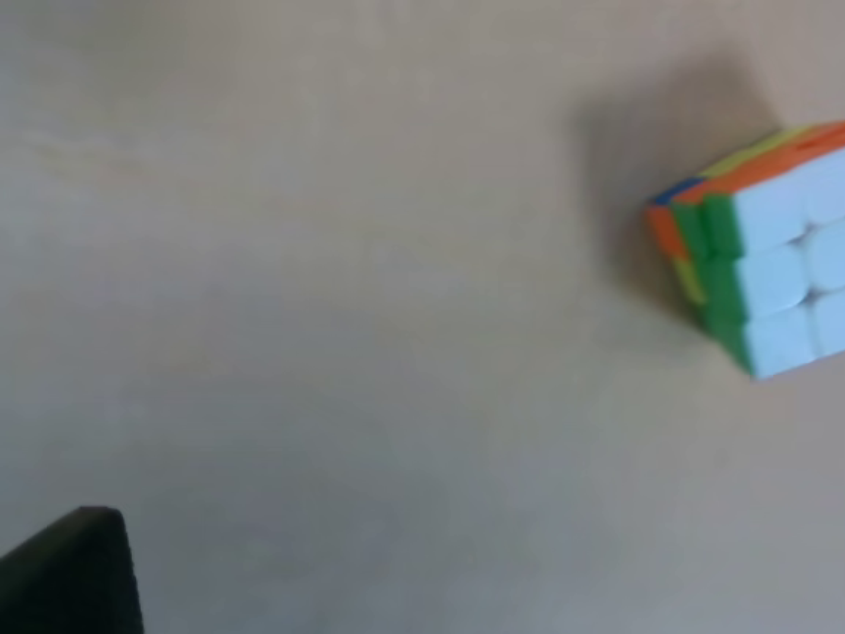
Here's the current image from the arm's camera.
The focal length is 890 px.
### What planar move lines the claw up with the cube located at (795,242), no forward motion? I need it in inches. Answer in a sentence.
Lining up the fingers on the cube located at (795,242) means moving them 3.4 inches to the right and 0.2 inches up.

### How far in the gripper's pointing direction does the cube located at (795,242) lie beyond the fingertips? I need it in inches. Answer in a sentence.
The approach depth from the fingertips to the cube located at (795,242) is about 5.3 inches.

